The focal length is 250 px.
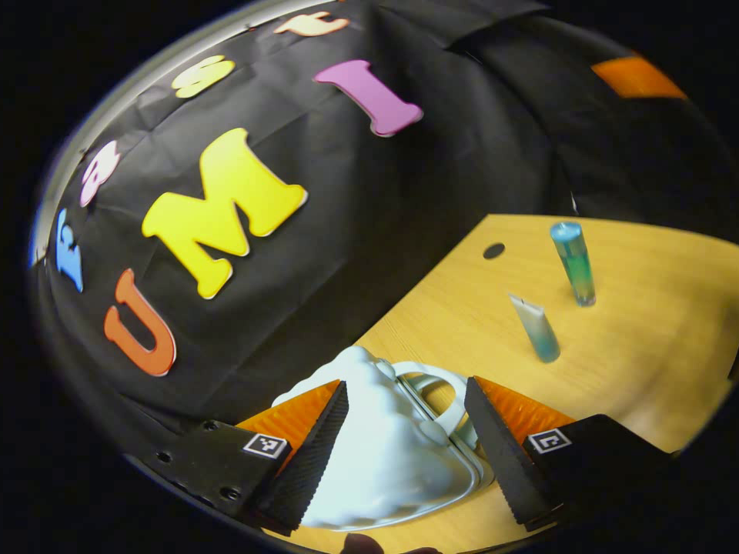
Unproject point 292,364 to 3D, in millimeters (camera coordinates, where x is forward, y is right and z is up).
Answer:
(453, -162, -199)

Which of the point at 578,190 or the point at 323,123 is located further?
the point at 578,190

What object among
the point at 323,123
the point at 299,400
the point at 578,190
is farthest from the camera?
the point at 578,190

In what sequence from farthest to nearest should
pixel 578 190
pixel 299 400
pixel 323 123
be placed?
pixel 578 190
pixel 323 123
pixel 299 400

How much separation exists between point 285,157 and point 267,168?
38 millimetres

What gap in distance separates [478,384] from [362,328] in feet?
1.221

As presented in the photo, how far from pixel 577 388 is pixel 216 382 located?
0.640 meters

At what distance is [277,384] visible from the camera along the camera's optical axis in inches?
17.98

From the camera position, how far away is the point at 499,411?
0.082 metres

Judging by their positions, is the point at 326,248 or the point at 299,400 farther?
the point at 326,248

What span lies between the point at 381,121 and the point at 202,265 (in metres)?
0.434

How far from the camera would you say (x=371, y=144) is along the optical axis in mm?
381

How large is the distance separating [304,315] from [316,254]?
0.129 meters

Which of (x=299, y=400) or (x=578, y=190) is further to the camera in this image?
(x=578, y=190)

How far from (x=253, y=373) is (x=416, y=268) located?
1.387ft

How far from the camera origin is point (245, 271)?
38.5 cm

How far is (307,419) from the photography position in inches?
3.55

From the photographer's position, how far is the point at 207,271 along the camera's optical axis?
366 mm

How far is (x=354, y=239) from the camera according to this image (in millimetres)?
421

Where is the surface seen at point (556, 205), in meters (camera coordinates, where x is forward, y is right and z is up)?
(0.532, 0.541, 0.249)

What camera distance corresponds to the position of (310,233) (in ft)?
1.307

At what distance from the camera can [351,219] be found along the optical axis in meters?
0.410

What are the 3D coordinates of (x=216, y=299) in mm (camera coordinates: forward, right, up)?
(382, -283, -45)
